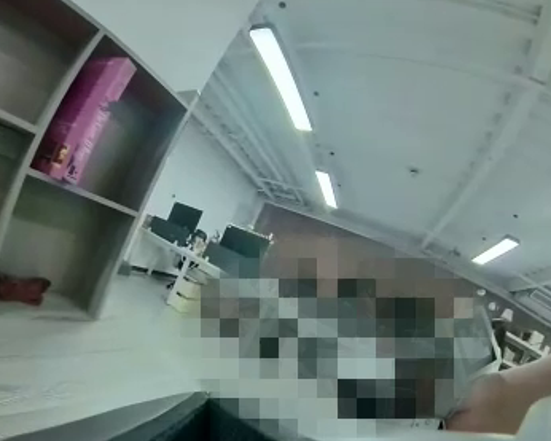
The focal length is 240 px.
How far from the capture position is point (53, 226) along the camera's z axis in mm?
402

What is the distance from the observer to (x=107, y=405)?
22.6cm

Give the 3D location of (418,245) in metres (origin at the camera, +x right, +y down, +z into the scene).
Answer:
(2.997, 0.440, 4.898)

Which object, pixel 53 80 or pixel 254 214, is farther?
pixel 254 214

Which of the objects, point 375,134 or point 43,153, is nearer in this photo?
point 43,153

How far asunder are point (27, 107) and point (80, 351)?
19.53 inches

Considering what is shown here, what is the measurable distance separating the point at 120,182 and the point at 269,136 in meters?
3.35

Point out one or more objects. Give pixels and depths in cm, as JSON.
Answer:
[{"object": "book", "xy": [82, 117], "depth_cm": 31.7}]

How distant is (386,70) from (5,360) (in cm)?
271.0

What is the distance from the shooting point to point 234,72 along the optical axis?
254.6cm

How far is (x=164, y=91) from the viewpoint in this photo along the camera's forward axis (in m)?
0.47

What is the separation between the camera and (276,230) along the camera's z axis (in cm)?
528.2

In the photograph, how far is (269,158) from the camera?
4.12m

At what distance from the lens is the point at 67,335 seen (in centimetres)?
31.1

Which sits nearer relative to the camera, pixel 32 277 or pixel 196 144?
pixel 32 277

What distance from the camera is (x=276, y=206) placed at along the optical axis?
5.51m

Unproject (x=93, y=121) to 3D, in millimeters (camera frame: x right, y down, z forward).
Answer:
(-286, -179, 318)

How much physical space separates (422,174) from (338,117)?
1.31 m
